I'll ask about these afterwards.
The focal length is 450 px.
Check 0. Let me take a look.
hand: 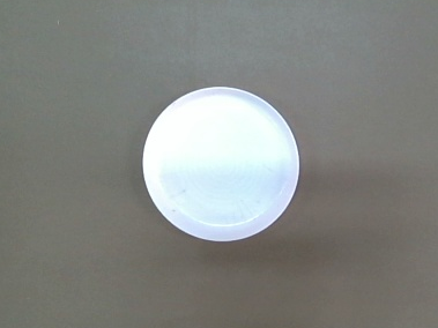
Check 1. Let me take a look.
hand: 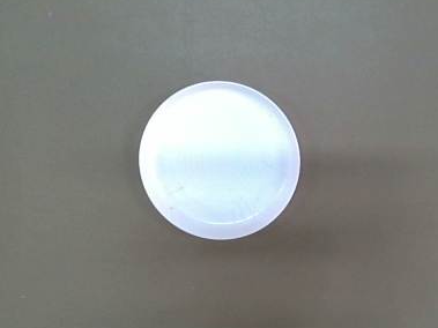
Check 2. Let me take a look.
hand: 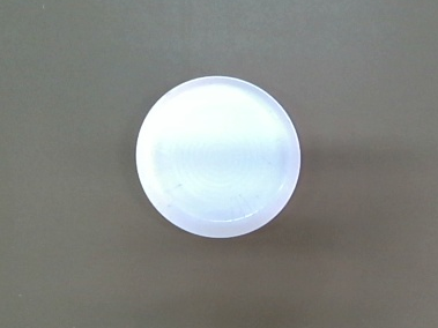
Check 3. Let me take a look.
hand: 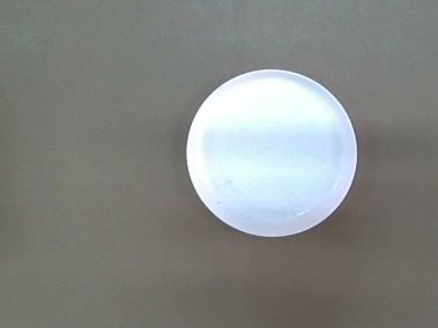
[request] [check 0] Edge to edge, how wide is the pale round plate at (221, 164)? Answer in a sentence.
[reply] The pale round plate at (221, 164) is approximately 185 mm in width.
